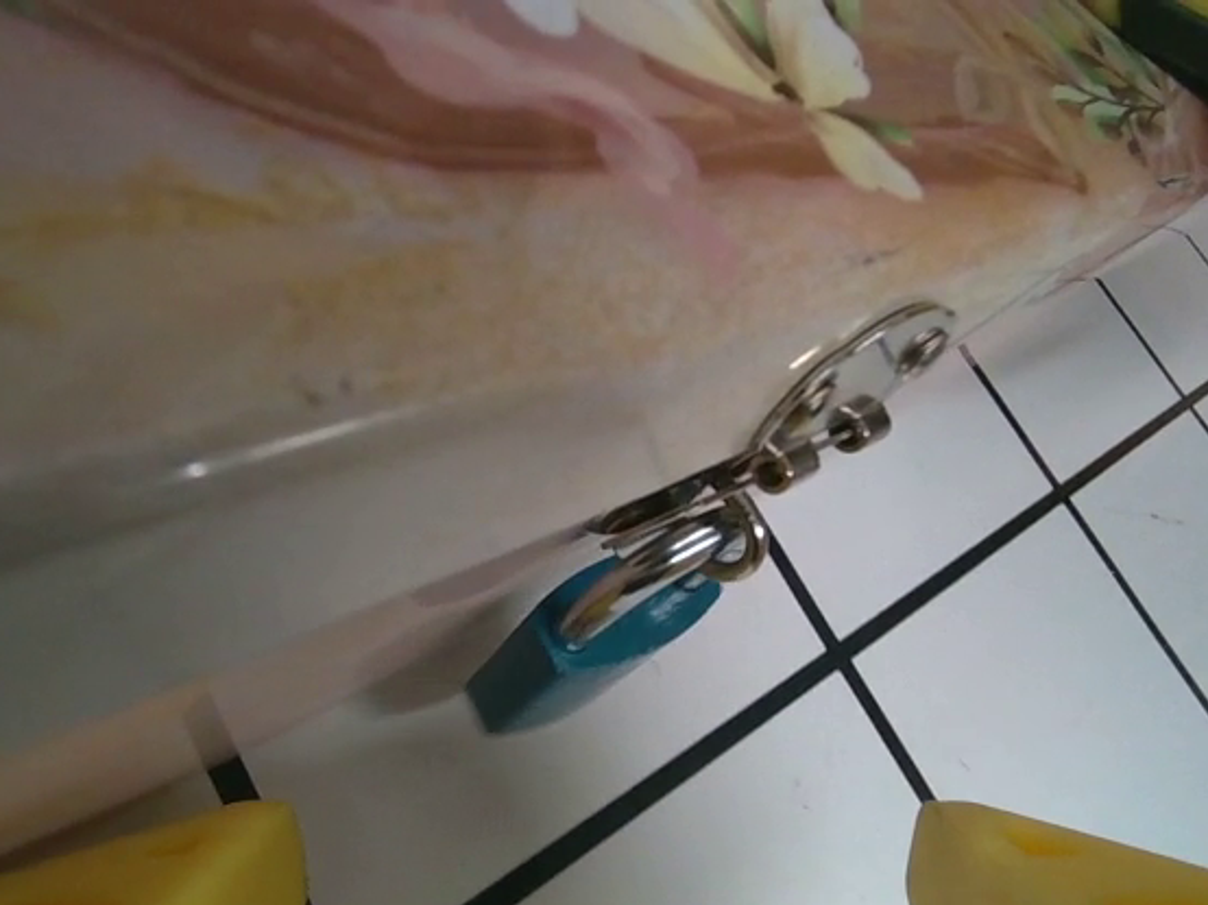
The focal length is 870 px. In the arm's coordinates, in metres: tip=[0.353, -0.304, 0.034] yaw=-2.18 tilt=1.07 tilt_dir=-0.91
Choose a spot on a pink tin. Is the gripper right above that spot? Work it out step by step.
Pink tin: at (336, 262)
Going straight down, the gripper lands at: (515, 873)
Offset right in the image ≈ -0.045 m
Offset up in the image ≈ 0.010 m
Image right, in the arm's axes = (cos(yaw), sin(yaw)) = (cos(-2.18), sin(-2.18)) = (-0.572, -0.820)
Image up, in the arm's axes = (-sin(yaw), cos(yaw)) = (0.820, -0.572)
Move = offset right × image right + offset up × image up = -0.045 × (-0.572, -0.820) + 0.010 × (0.820, -0.572) = (0.034, 0.031) m
Goal = tip + move = (0.353, -0.304) + (0.034, 0.031) = (0.387, -0.273) m
Length of the move = √(0.034² + 0.031²) = 0.046 m
Lined up (within 0.02 m)? 0.046 ≥ 0.02, so no
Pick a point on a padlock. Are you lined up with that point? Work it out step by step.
Padlock: at (600, 642)
Going straight down, the gripper lands at: (515, 873)
Offset right in the image ≈ -0.006 m, after correcting for the viewing angle (in raw pixels, the point is right of the landing spot)
Offset up in the image ≈ 0.019 m
Image right, in the arm's axes = (cos(yaw), sin(yaw)) = (cos(-2.18), sin(-2.18)) = (-0.572, -0.820)
Image up, in the arm's axes = (-sin(yaw), cos(yaw)) = (0.820, -0.572)
Move = offset right × image right + offset up × image up = -0.006 × (-0.572, -0.820) + 0.019 × (0.820, -0.572) = (0.019, -0.006) m
Goal = tip + move = (0.353, -0.304) + (0.019, -0.006) = (0.372, -0.310) m
Length of the move = √(0.019² + (-0.006)²) = 0.01992 m
Lined up (within 0.02 m)? 0.01992 < 0.02, so yes
